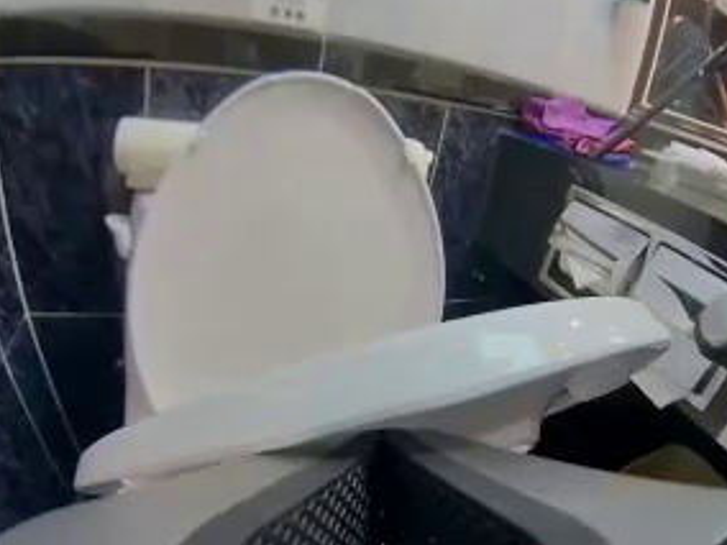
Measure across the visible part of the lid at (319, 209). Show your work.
Physical size ≈ 31.7 cm
Endpoints: (132, 272), (421, 176)
Size in the image = √((421 - 132)² + (272 - 176)²) = 305 px
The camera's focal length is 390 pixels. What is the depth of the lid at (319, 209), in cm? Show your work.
Distance from the camera = focal length × physical size / size in the image = 390 × 31.7 / 305 = 40.5 cm
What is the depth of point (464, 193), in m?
0.715
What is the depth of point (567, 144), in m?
0.568
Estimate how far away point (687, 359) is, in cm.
37.0
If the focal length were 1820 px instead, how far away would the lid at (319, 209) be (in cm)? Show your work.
Distance from the camera = focal length × physical size / size in the image = 1820 × 31.7 / 305 = 189.2 cm
